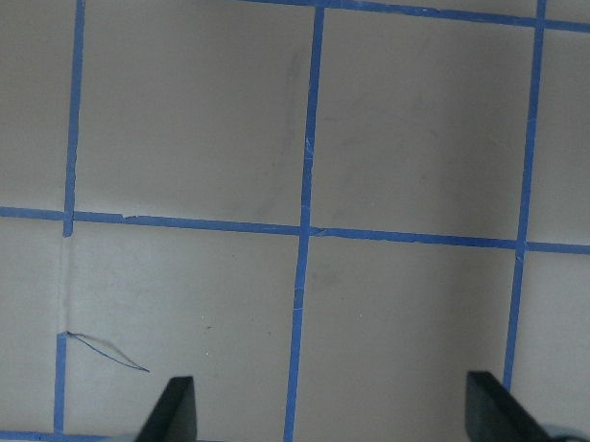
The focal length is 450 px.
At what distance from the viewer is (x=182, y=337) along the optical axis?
47.6cm

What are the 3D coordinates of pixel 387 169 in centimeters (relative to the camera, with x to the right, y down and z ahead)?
(9.8, -5.5, 47.7)

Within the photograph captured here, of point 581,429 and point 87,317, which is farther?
point 581,429

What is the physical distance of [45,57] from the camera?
45.4cm

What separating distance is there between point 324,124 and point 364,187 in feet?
0.259

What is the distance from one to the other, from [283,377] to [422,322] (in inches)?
6.42

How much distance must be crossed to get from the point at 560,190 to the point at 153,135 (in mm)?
441

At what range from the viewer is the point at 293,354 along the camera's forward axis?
48.3 centimetres

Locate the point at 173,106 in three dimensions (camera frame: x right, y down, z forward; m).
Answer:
(-0.126, -0.118, 0.463)

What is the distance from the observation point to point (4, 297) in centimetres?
46.5

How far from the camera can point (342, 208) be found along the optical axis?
47.7 centimetres

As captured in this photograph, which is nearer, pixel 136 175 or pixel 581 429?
pixel 136 175

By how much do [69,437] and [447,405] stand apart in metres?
0.413

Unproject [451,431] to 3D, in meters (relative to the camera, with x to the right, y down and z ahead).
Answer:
(0.175, 0.236, 0.496)

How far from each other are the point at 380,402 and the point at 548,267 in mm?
237

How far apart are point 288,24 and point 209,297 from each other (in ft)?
0.979

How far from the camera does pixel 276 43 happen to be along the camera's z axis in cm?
46.5

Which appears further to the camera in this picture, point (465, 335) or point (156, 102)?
point (465, 335)

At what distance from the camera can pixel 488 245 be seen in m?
0.487

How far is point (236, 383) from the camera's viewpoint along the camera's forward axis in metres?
0.482

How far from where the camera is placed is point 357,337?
1.592ft
